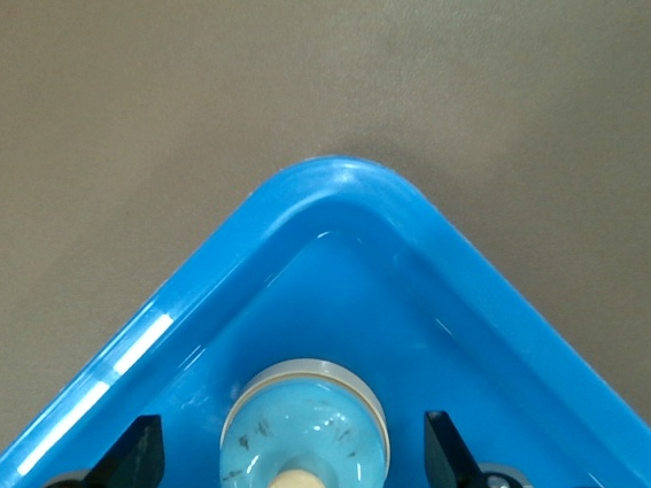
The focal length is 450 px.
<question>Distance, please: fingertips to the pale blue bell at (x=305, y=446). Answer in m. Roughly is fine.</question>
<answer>Approximately 0.02 metres.</answer>
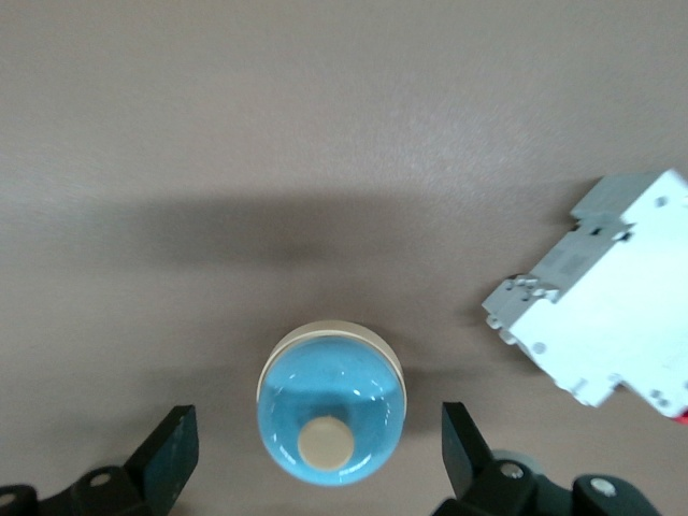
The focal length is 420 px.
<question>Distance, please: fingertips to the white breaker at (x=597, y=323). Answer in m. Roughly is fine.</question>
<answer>Approximately 0.11 metres.</answer>
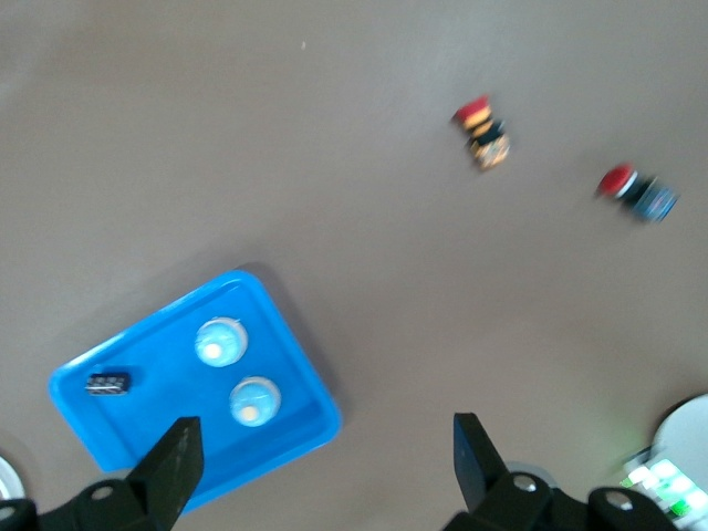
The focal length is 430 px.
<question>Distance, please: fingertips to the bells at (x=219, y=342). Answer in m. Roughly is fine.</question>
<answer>Approximately 0.41 metres.</answer>
